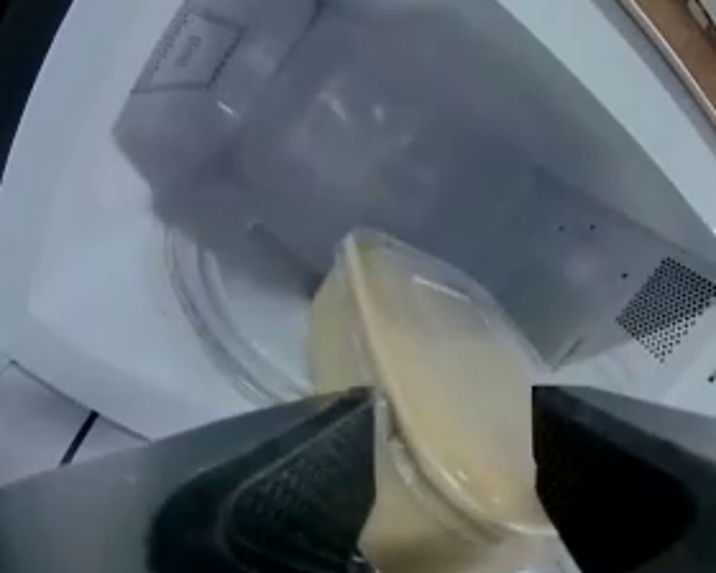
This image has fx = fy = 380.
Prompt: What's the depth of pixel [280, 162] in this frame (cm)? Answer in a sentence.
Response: The camera is separated from pixel [280, 162] by 36.9 cm.

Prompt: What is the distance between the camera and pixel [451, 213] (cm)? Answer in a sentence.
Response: Relative to the camera, pixel [451, 213] sits at a depth of 40.2 cm.

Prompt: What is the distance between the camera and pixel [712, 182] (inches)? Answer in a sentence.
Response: In this image, the depth of pixel [712, 182] is roughly 4.4 in.

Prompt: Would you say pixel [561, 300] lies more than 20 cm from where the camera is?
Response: Yes

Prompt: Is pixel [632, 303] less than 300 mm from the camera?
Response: Yes

